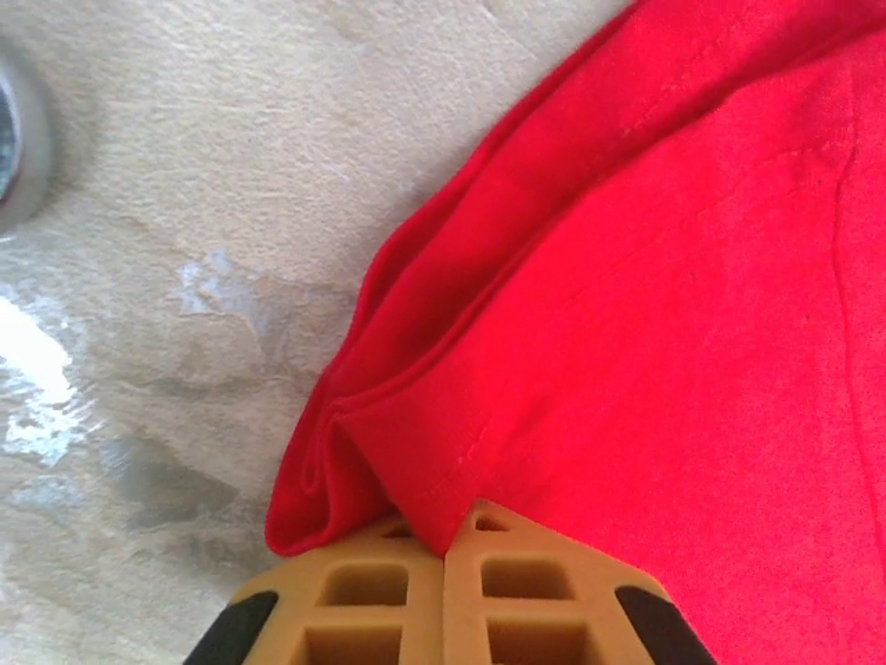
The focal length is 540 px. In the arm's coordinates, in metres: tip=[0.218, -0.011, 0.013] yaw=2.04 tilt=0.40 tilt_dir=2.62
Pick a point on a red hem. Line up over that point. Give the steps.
Red hem: at (416, 471)
Going straight down, the gripper lands at: (442, 525)
Gap right in the image ≈ -0.009 m
Gap up in the image ≈ 0.018 m
Image right, in the arm's axes = (cos(yaw), sin(yaw)) = (cos(2.04), sin(2.04)) = (-0.452, 0.892)
Image up, in the arm's axes = (-sin(yaw), cos(yaw)) = (-0.892, -0.452)
Move = gap right × image right + gap up × image up = -0.009 × (-0.452, 0.892) + 0.018 × (-0.892, -0.452) = (-0.012, -0.016) m
New position = tip + move = (0.218, -0.011) + (-0.012, -0.016) = (0.206, -0.027) m
Length of the move = √((-0.012)² + (-0.016)²) = 0.02000 m
Lined up to begin with (within 0.02 m)? 0.02000 ≥ 0.02, so no
